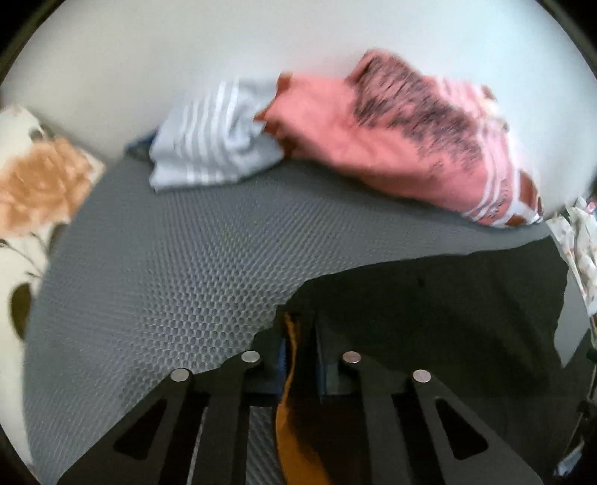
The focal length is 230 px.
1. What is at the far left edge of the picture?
It's a pale fabric with a large peach-coloured flower printed on it.
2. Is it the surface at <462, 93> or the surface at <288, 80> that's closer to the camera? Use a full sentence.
The nearer to the camera, of the surface at <462, 93> and the surface at <288, 80>, is the surface at <288, 80>.
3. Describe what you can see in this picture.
A black gripper holds dark fabric with an orange edge over a grey textured surface, with bunched-up striped and pink patterned cloths behind it and a floral fabric to the left.
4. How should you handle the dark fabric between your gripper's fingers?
Keep a steady grip on it and lift slowly so it doesn't slip or snag.
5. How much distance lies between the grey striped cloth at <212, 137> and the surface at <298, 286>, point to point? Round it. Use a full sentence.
The Euclidean distance from the grey striped cloth at <212, 137> to the surface at <298, 286> measures 16 cm.
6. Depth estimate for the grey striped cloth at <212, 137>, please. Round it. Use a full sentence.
The camera is separated from the grey striped cloth at <212, 137> by 19 cm.
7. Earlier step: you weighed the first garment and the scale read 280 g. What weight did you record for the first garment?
280 g
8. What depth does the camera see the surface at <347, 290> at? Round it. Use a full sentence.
The surface at <347, 290> sits 16 cm from the camera.
